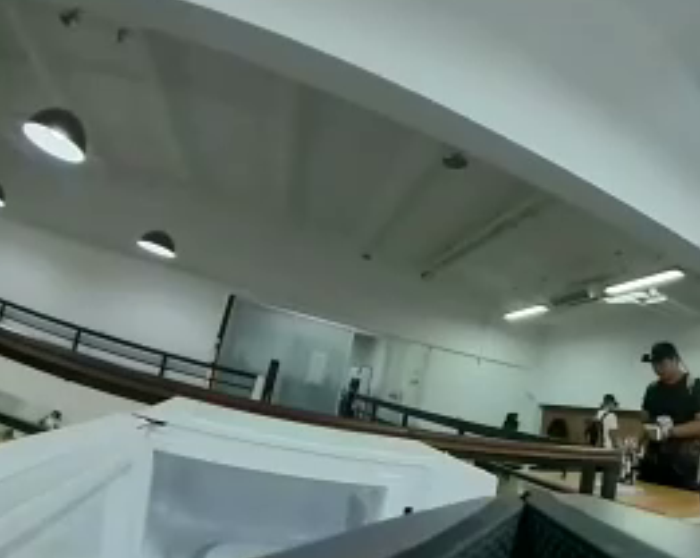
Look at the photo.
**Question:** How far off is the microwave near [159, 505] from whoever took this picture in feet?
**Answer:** 2.0

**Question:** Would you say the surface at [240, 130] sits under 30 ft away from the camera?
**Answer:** yes

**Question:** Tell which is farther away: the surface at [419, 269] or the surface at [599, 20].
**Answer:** surface at [419, 269]

